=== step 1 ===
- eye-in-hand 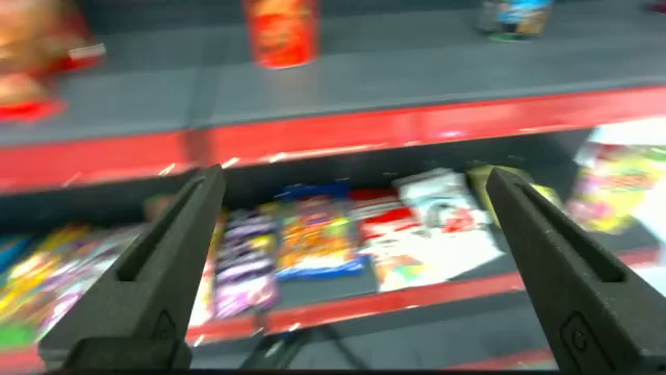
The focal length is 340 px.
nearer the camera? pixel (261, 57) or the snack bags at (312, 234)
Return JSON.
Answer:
{"result": "pixel (261, 57)"}
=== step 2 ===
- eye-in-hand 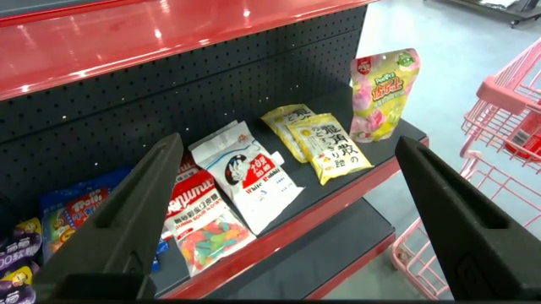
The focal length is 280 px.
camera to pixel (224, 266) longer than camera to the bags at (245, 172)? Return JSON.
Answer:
{"result": false}
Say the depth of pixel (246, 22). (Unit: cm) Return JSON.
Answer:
{"result_cm": 21.2}
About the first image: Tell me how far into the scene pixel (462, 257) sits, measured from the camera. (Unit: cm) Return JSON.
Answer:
{"result_cm": 70.7}
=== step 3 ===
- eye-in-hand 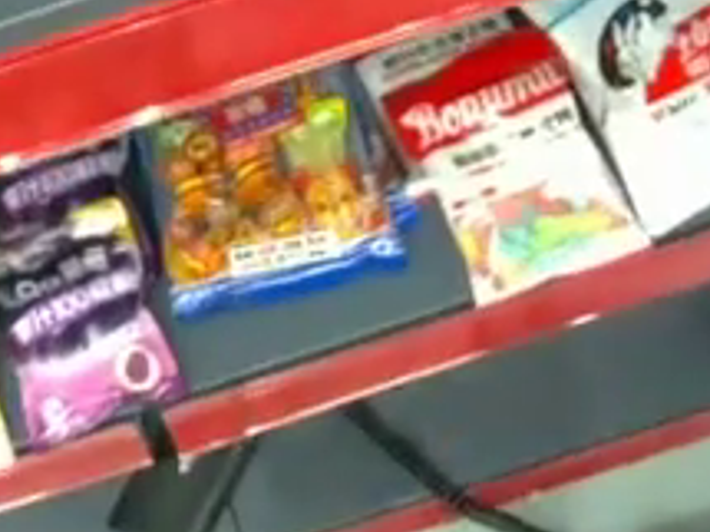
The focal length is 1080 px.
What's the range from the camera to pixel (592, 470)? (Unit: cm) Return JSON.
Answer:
{"result_cm": 115.5}
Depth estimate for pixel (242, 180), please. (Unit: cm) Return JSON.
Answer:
{"result_cm": 75.3}
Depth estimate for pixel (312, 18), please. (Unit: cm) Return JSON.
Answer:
{"result_cm": 37.2}
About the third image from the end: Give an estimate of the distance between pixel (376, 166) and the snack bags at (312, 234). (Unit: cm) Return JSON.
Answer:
{"result_cm": 24.2}
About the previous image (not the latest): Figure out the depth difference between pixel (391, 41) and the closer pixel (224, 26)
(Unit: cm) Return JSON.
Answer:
{"result_cm": 217.6}
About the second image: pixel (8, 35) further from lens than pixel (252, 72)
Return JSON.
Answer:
{"result": false}
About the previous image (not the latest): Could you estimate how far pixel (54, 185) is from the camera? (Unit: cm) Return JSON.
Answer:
{"result_cm": 54.4}
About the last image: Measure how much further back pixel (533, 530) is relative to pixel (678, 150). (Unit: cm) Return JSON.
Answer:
{"result_cm": 39.0}
